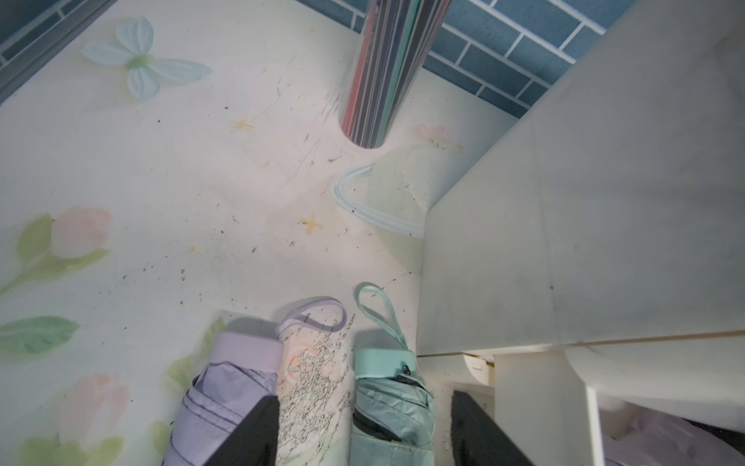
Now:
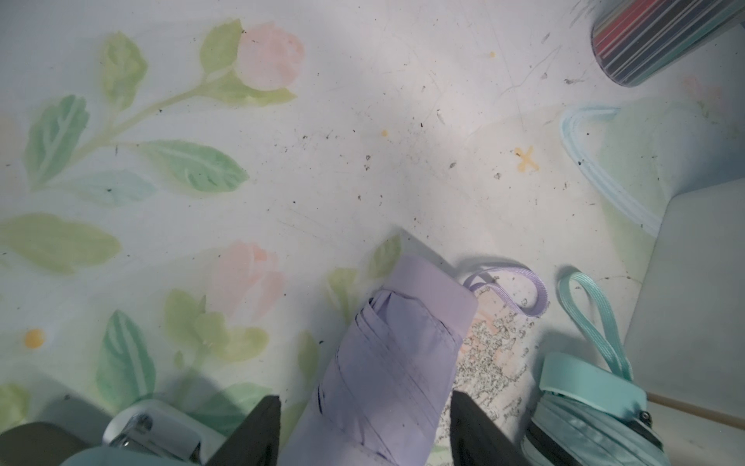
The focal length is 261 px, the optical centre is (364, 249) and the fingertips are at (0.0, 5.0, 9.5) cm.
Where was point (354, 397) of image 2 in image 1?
[184, 457]
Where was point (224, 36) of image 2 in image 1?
[36, 230]
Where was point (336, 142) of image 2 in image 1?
[153, 270]
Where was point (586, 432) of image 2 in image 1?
[374, 396]
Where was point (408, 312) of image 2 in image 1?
[219, 373]
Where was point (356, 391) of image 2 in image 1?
[186, 452]
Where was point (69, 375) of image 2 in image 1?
out of view
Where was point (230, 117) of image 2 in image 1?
[54, 287]
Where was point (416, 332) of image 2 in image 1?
[225, 386]
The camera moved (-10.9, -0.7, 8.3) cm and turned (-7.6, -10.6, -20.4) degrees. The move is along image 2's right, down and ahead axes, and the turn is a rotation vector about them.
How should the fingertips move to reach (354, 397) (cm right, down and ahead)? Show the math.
In image 1: (184, 457)
Lens distortion: small
With the camera's turn undone = (184, 457) rotated by (7.6, 10.6, 20.4) degrees = (214, 335)
Disparity in x = 214 - 354 = -140 px
Pixels from centre = 214 - 364 = -150 px
Depth = (focal length * move right - pixels from centre * move ahead) / disparity = (261 * (-10.9) - (-150) * 8.3) / (-140) = (-2844.9 - (-1245)) / (-140) = -1599.9 / (-140) = 11.4 cm
Right of the camera ≈ -0.4 cm
Down from the camera ≈ 6.0 cm
Offset = (right, down, depth) - fingertips = (-0.4, 6.0, 11.4) - (0.0, 5.0, 9.5) = (-0.4, 1.0, 1.9) cm
If I closed now, would that point be between the fingertips? maybe
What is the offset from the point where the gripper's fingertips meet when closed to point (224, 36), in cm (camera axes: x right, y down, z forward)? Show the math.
In image 1: (36, 230)
Lens distortion: small, but non-square pixels can throw off triangulation
Depth ≈ 15.6 cm
Right of the camera ≈ -8.4 cm
Down from the camera ≈ -11.9 cm
Offset = (right, down, depth) - fingertips = (-8.4, -11.9, 15.6) - (0.0, 5.0, 9.5) = (-8.4, -16.9, 6.1) cm
If I closed now, would that point be between the fingertips? no
